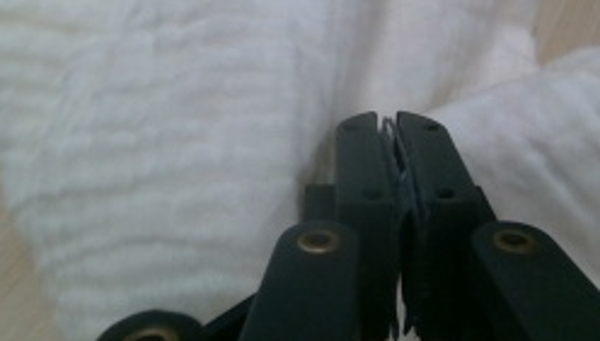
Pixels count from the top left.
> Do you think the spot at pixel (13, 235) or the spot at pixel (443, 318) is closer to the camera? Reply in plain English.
the spot at pixel (443, 318)
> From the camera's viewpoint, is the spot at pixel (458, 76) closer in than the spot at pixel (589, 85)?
No.
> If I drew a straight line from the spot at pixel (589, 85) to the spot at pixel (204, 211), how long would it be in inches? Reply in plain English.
That's roughly 4.0 in.
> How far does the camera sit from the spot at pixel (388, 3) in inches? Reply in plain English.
Around 6.4 in.
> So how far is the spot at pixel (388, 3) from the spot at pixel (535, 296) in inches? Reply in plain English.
4.8 in
